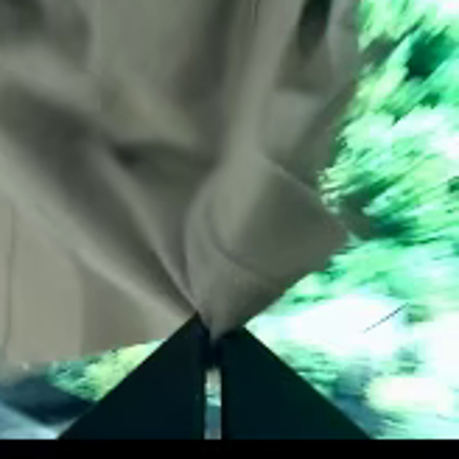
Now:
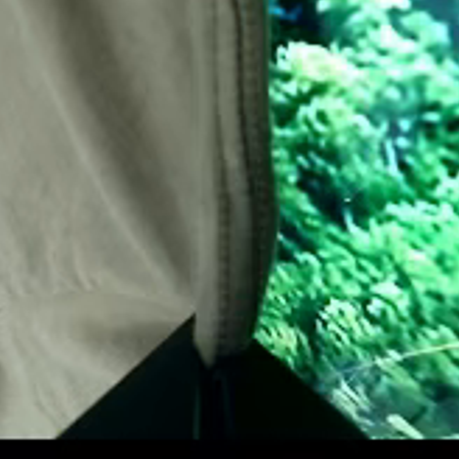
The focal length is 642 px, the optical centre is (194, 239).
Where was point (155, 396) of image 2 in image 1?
on the gripper
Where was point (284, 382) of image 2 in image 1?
on the gripper
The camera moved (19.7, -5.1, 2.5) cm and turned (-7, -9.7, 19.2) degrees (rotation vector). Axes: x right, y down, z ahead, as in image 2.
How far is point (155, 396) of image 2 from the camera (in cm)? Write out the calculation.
Same point in image 1: it moves with the camera, so can't triangulate
Estimated depth ≈ 11.7 cm
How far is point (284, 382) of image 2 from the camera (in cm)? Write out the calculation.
Same point in image 1: it moves with the camera, so can't triangulate
Estimated depth ≈ 12.4 cm
